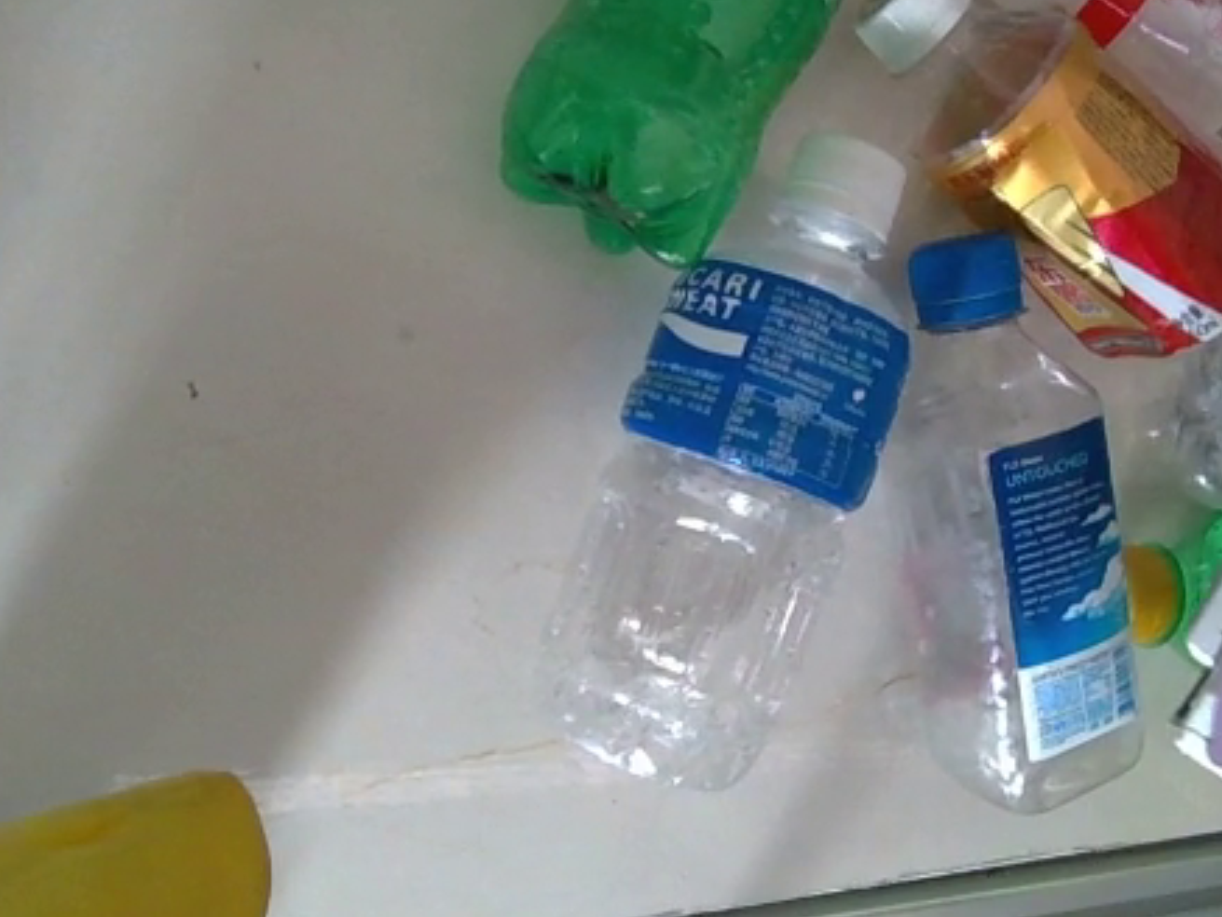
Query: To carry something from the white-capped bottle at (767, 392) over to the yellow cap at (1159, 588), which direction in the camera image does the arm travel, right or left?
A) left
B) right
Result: B
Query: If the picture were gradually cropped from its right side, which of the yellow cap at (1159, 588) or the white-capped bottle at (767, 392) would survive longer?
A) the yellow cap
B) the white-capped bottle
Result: B
